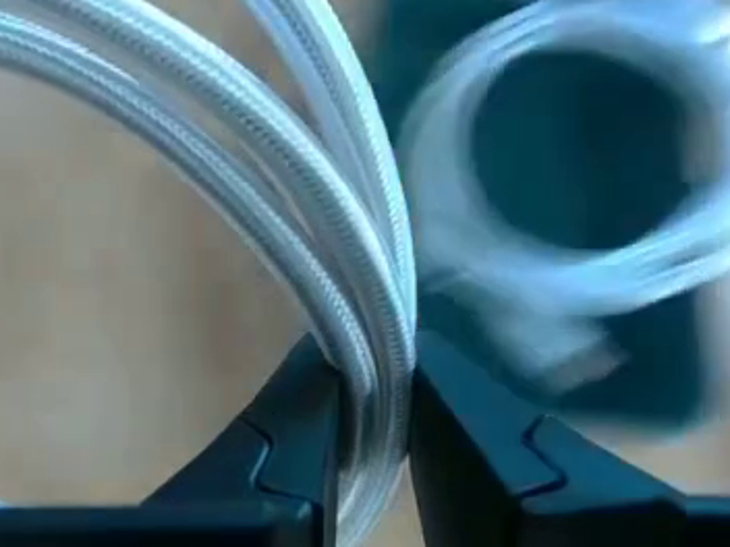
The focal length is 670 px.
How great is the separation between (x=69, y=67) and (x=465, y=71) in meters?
0.230

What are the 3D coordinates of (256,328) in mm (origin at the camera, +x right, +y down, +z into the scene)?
(-45, 22, 273)

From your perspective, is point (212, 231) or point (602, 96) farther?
point (602, 96)

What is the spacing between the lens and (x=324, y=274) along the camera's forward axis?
3.37 inches

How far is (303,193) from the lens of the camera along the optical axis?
0.081 meters

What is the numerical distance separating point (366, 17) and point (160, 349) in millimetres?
188

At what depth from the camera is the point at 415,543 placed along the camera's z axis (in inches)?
10.66

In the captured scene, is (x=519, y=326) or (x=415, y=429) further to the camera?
(x=519, y=326)

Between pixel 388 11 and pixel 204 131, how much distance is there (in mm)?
239

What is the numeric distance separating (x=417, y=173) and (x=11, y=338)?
17.0cm

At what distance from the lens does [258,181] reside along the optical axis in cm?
8.2

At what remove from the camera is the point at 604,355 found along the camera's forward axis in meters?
0.262

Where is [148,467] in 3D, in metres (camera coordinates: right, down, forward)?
(-0.081, 0.072, 0.247)

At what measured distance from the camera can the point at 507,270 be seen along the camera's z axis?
0.852 feet

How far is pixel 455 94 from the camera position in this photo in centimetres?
28.1

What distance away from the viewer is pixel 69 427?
0.242 meters

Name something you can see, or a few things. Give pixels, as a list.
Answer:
- coiled white braided cable (75, 73)

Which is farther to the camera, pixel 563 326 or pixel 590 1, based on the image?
pixel 590 1
